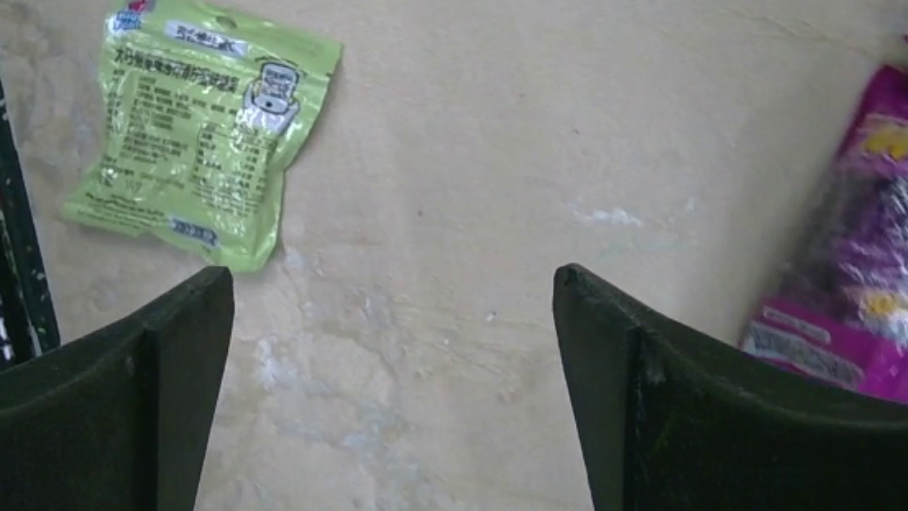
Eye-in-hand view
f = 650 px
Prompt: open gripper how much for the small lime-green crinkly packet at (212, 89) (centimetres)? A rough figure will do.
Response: 8

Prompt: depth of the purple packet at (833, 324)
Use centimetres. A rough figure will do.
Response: 21

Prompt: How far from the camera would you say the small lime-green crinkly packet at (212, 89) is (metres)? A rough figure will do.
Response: 0.25

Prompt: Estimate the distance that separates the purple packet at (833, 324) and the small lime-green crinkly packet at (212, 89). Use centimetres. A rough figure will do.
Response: 23

